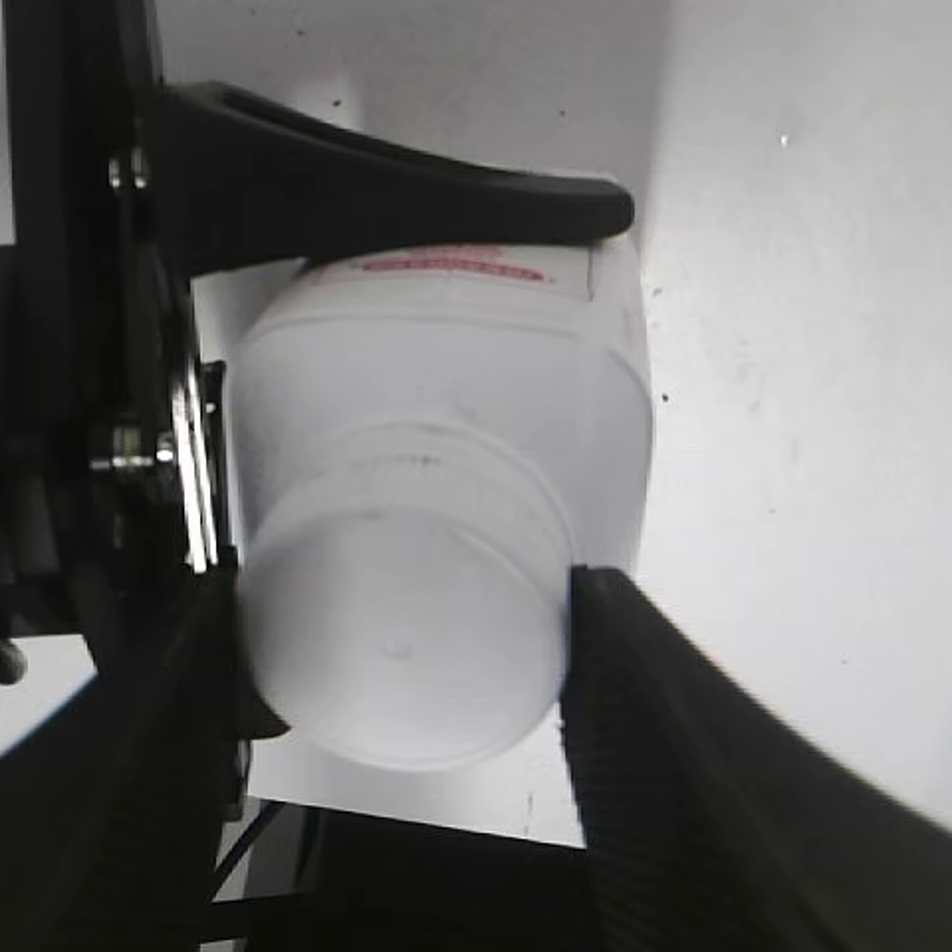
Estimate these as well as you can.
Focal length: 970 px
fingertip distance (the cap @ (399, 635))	1.7 centimetres
